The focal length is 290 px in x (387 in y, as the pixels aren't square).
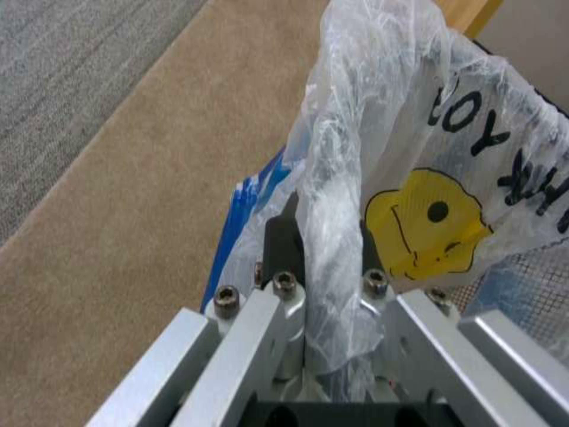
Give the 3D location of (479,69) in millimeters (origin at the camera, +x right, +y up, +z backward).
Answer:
(108, 61, -159)

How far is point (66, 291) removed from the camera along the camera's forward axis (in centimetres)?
40.4

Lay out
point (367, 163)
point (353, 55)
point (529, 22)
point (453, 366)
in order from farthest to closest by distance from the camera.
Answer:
point (529, 22), point (367, 163), point (353, 55), point (453, 366)

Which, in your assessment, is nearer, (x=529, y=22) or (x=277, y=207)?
(x=277, y=207)

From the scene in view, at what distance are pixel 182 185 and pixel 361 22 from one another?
451 millimetres

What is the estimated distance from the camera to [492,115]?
170mm

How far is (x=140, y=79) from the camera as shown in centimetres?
58.0

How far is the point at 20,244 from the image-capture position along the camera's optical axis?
1.329ft

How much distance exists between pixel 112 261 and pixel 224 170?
22.7 centimetres

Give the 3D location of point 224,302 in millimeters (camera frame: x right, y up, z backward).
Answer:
(-18, -20, -90)

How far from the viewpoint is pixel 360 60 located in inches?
4.77

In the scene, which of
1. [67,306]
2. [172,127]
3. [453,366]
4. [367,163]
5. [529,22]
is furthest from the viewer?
[529,22]

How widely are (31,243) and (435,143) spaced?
51.4 cm

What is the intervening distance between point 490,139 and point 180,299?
0.42m

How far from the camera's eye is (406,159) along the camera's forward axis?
0.629 ft

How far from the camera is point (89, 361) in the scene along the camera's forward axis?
1.258 ft

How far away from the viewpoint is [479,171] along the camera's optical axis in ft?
0.61

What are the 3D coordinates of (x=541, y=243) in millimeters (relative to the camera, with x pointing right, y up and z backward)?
(162, -13, -181)

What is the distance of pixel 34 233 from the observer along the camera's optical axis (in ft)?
1.36

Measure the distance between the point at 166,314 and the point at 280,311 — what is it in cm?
40.8

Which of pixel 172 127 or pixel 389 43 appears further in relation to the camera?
pixel 172 127

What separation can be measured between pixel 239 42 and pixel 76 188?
17.55 inches
